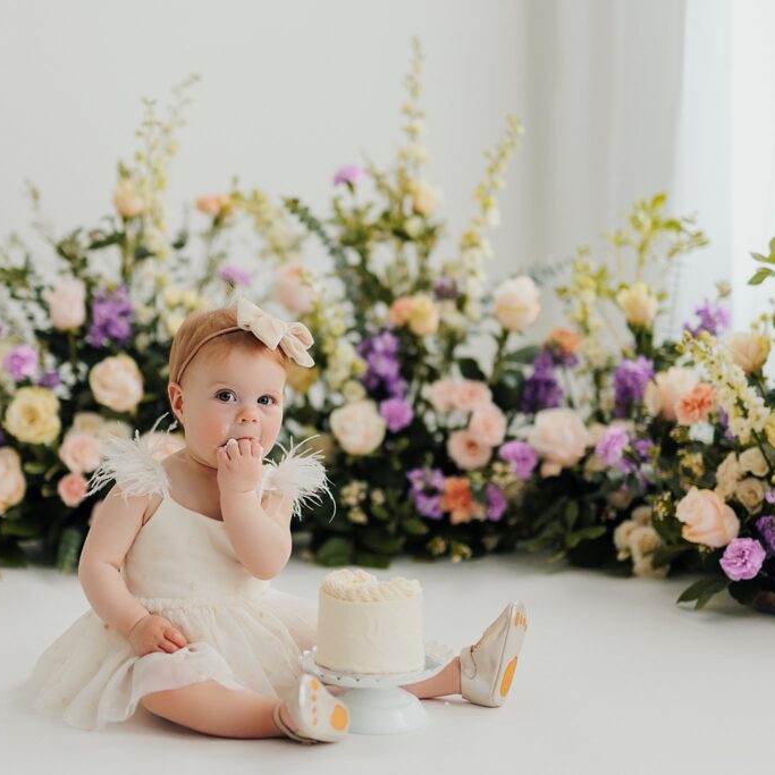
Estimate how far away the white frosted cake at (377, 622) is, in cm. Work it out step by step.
Edges: (316, 622), (422, 622)
Physical size ≈ 16.8 cm
Size in the image = 422 − 316 = 106 px
Focal length ≈ 1260 px
Distance from the camera = focal length × physical size ÷ size in the image = 1260 × 16.8 ÷ 106 = 199.7 cm
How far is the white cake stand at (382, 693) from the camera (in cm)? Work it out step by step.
Edges: (301, 661), (442, 667)
Physical size ≈ 23.1 cm
Size in the image = √((442 − 301)² + (667 − 661)²) = 141 px
Distance from the camera = focal length × physical size ÷ size in the image = 1260 × 23.1 ÷ 141 = 206.4 cm
